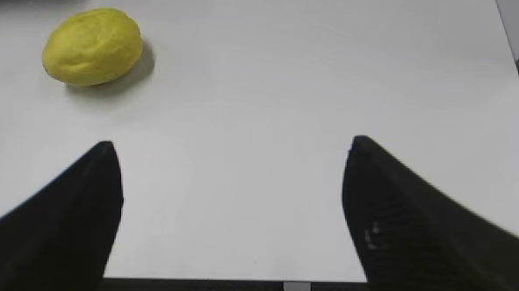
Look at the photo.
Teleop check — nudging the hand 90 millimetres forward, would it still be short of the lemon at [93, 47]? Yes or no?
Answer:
Yes.
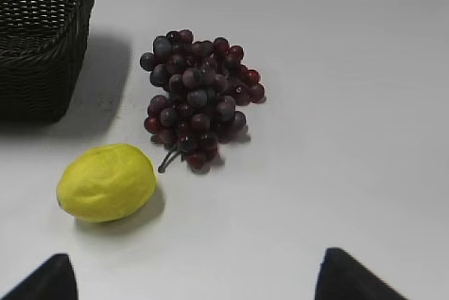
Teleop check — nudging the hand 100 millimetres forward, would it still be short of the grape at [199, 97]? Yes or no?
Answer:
Yes.
